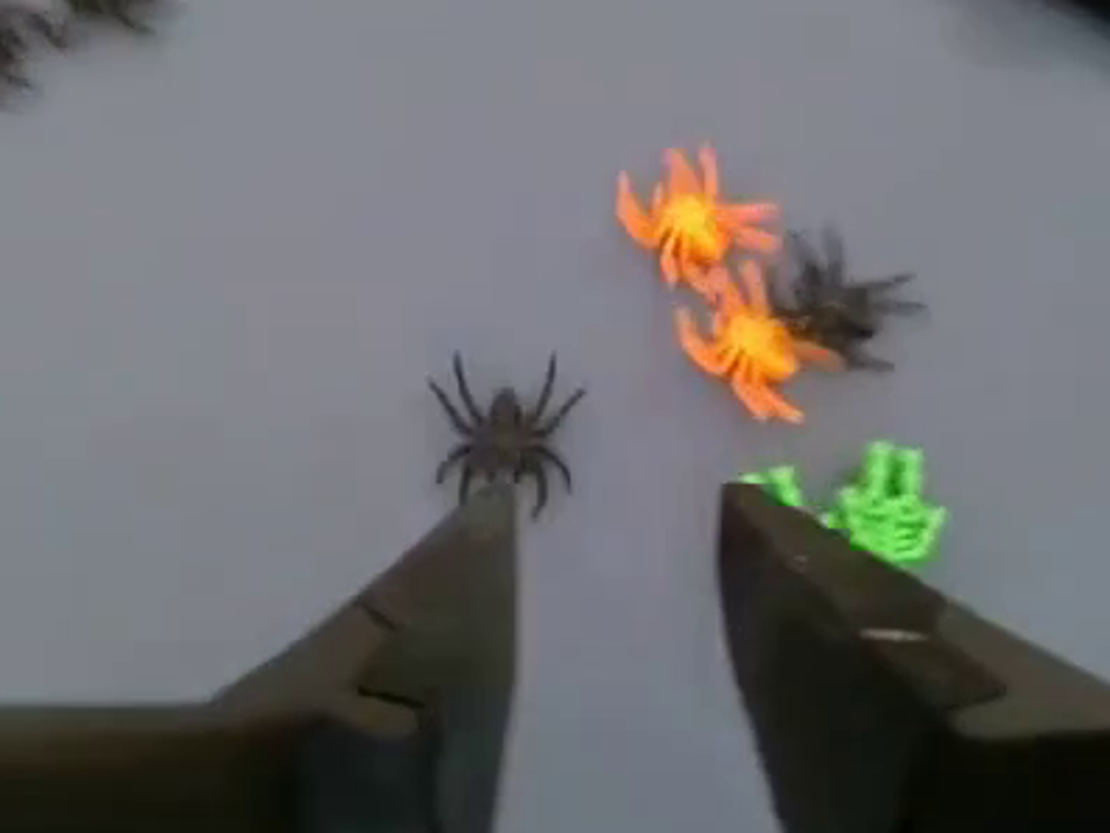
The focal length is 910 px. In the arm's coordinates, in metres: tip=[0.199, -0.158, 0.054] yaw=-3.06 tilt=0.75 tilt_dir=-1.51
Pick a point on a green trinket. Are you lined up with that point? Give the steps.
Green trinket: at (868, 501)
Going straight down, the gripper lands at: (583, 613)
Offset right in the image ≈ 0.053 m
Offset up in the image ≈ 0.019 m
Image right, in the arm's axes = (cos(yaw), sin(yaw)) = (cos(-3.06), sin(-3.06)) = (-0.997, -0.082)
Image up, in the arm's axes = (-sin(yaw), cos(yaw)) = (0.082, -0.997)
Move = offset right × image right + offset up × image up = 0.053 × (-0.997, -0.082) + 0.019 × (0.082, -0.997) = (-0.051, -0.023) m
New position = tip + move = (0.199, -0.158) + (-0.051, -0.023) = (0.148, -0.181) m
Length of the move = √((-0.051)² + (-0.023)²) = 0.056 m
Lined up (within 0.02 m)? 0.056 ≥ 0.02, so no
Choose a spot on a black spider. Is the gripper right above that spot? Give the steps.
Black spider: at (501, 429)
Going straight down, the gripper lands at: (583, 613)
Offset right in the image ≈ -0.016 m
Offset up in the image ≈ 0.035 m
Image right, in the arm's axes = (cos(yaw), sin(yaw)) = (cos(-3.06), sin(-3.06)) = (-0.997, -0.082)
Image up, in the arm's axes = (-sin(yaw), cos(yaw)) = (0.082, -0.997)
Move = offset right × image right + offset up × image up = -0.016 × (-0.997, -0.082) + 0.035 × (0.082, -0.997) = (0.019, -0.034) m
New position = tip + move = (0.199, -0.158) + (0.019, -0.034) = (0.218, -0.192) m
Length of the move = √(0.019² + (-0.034)²) = 0.039 m
Lined up (within 0.02 m)? 0.039 ≥ 0.02, so no
